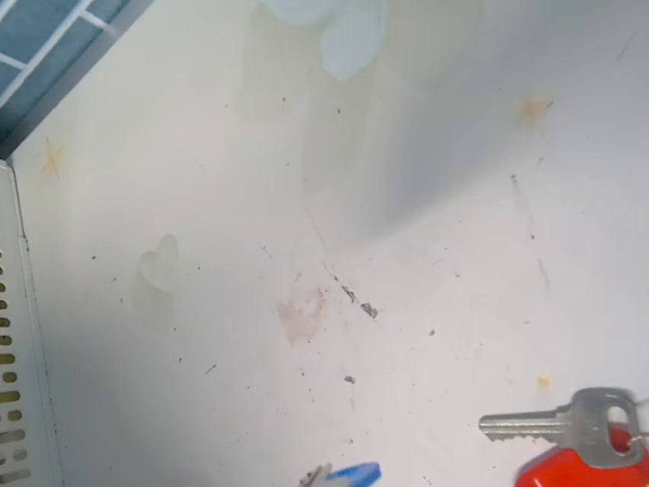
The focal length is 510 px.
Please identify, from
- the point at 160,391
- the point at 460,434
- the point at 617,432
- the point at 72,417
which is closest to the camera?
the point at 617,432

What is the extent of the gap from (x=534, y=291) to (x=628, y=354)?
0.122ft

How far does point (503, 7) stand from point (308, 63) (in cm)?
9.4

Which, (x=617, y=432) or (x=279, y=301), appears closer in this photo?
(x=617, y=432)

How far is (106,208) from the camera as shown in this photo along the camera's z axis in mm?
333

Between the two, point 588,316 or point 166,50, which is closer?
point 588,316

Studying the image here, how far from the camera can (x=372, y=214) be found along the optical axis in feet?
0.835

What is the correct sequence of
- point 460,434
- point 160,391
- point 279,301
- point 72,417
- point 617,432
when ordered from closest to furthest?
point 617,432 → point 460,434 → point 279,301 → point 160,391 → point 72,417

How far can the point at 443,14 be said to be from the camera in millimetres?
253

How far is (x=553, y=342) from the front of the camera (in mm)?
216

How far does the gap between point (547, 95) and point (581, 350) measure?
9.7cm

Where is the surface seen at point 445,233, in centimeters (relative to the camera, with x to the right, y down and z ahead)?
(5.2, -0.3, 23.9)

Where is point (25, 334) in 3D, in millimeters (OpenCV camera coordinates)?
(-215, 61, 336)

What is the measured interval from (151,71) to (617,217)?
0.890 ft

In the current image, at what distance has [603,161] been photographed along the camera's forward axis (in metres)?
0.219

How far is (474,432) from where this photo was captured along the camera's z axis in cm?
22.3

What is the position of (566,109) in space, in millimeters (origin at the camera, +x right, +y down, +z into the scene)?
(95, -49, 227)

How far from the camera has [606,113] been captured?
0.724ft

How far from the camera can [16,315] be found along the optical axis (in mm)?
336

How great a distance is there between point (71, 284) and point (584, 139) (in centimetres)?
31.0

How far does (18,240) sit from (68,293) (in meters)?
0.065

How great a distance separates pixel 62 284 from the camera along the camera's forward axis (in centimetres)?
34.3
